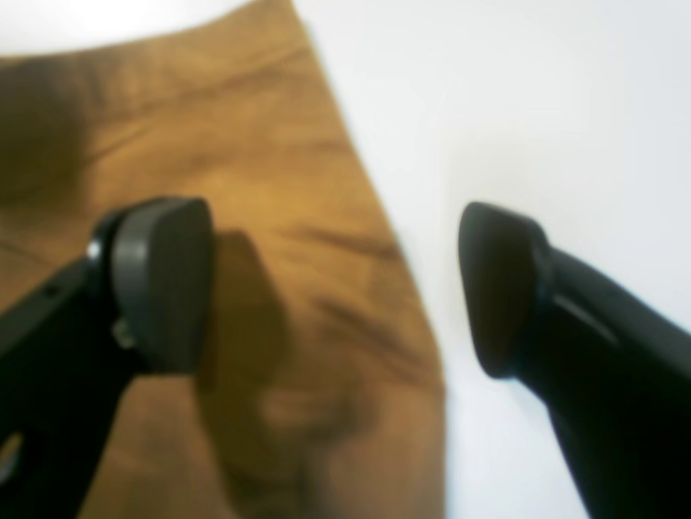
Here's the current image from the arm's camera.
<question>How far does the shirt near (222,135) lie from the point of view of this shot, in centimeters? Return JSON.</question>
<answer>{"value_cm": 13.8}</answer>
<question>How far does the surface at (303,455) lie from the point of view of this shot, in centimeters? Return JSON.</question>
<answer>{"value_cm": 14.3}</answer>
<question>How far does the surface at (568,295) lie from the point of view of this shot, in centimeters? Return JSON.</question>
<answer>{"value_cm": 6.8}</answer>
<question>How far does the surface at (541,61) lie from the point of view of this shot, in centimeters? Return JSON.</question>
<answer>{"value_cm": 14.6}</answer>
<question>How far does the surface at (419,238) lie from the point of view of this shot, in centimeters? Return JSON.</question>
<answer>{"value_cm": 14.7}</answer>
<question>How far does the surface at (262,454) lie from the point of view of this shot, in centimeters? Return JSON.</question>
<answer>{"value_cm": 14.2}</answer>
